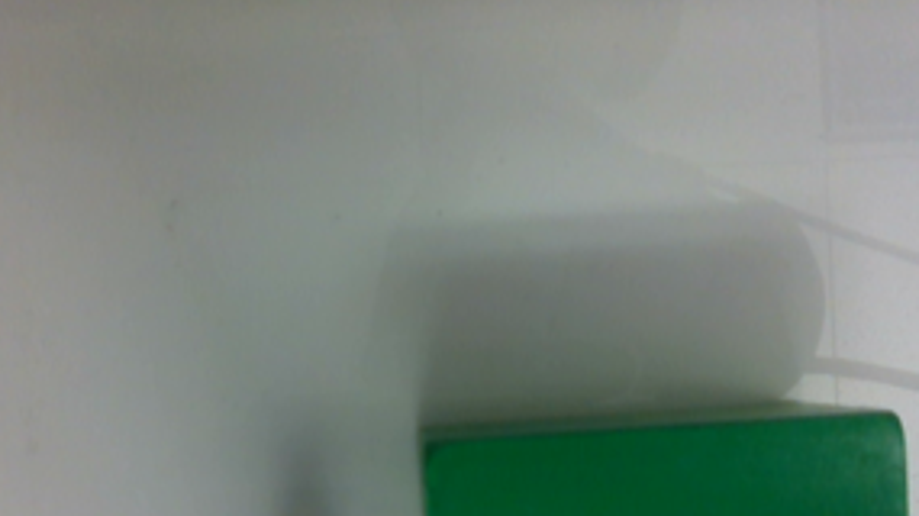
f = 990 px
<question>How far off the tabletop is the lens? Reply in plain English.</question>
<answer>The camera is at 15.2cm.</answer>
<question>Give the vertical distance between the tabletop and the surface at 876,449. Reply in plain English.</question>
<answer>It's 2.9cm up.</answer>
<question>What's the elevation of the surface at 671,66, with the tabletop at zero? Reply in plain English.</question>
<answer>Its height is 0.0cm.</answer>
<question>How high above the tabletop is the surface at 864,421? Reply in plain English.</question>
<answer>Its height is 2.9cm.</answer>
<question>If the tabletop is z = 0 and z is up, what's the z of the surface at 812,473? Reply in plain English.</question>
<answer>Its height is 2.9cm.</answer>
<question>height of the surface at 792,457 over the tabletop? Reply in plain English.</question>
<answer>Its height is 2.9cm.</answer>
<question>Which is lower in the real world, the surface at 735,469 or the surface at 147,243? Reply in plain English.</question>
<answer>The surface at 147,243 is lower.</answer>
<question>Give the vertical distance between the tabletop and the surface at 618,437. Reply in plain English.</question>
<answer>It's 2.9cm up.</answer>
